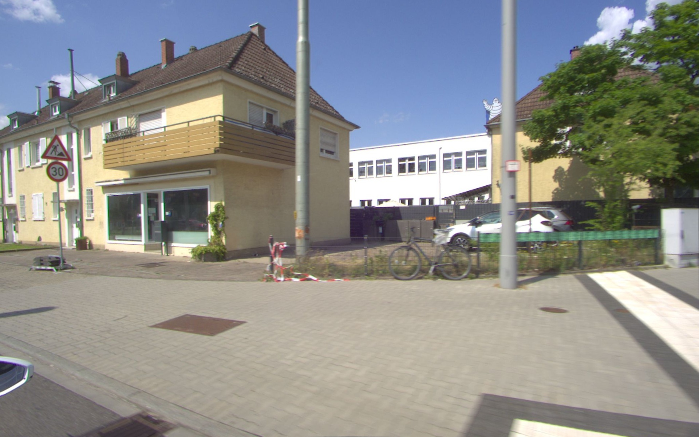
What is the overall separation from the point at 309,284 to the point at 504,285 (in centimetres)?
386

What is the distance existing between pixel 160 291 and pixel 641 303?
8.71 m

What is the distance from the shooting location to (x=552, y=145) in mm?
16228

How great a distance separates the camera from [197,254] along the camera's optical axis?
39.6 ft

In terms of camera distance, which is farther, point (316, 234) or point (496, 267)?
point (316, 234)

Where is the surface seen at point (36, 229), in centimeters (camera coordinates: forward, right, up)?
(2076, -1821, -27)

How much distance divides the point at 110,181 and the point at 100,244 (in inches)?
126

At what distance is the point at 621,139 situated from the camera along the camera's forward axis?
32.8ft

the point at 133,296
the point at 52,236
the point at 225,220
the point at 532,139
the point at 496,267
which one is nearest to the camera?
the point at 133,296

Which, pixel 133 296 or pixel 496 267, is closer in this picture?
pixel 133 296

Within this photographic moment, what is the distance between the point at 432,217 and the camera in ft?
66.1

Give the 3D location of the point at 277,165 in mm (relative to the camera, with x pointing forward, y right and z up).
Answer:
(14488, -2914, 2312)

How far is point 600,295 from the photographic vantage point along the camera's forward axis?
6228mm

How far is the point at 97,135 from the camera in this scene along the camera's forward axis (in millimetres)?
17041

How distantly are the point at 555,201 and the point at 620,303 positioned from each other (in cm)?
1461

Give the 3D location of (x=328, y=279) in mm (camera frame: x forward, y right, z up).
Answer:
(8015, -486, -1166)

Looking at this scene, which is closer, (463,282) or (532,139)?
(463,282)

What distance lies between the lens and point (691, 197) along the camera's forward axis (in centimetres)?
1607

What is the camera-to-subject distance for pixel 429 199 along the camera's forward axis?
4514 centimetres

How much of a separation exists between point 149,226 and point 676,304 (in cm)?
1687

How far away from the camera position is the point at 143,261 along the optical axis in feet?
40.8

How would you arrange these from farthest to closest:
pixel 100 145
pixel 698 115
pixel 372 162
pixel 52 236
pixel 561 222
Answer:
pixel 372 162 > pixel 52 236 > pixel 100 145 > pixel 561 222 > pixel 698 115

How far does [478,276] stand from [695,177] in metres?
11.3
